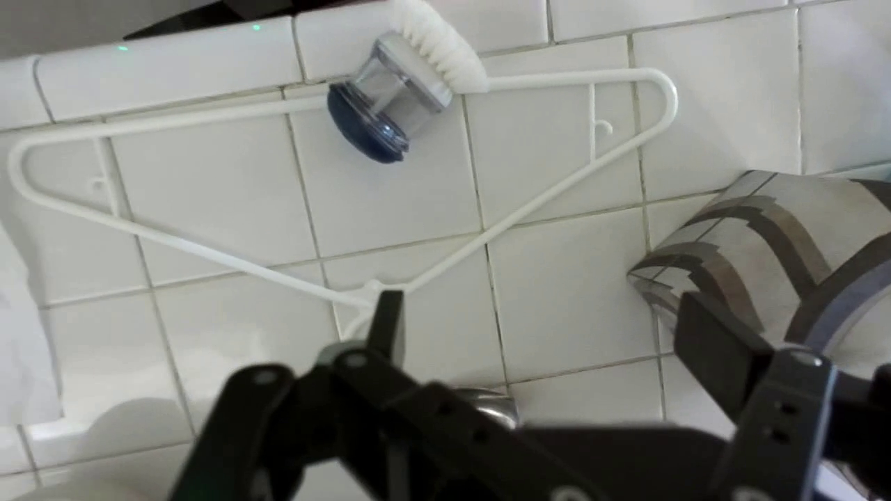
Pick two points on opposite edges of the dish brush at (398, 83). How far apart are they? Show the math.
Physical span ≈ 8.1 cm
Opposite edges: (344, 136), (454, 30)
Apparent span = √((454 − 344)² + (136 − 30)²) = 153 px
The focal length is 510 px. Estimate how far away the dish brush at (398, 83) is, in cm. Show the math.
Distance = focal length × physical span ÷ apparent span = 510 × 8.1 ÷ 153 = 27.0 cm
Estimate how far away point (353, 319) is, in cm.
35.0
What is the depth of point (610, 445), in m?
0.091
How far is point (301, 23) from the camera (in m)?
0.312
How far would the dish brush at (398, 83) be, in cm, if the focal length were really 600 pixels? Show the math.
Distance = focal length × physical span ÷ apparent span = 600 × 8.1 ÷ 153 = 31.8 cm
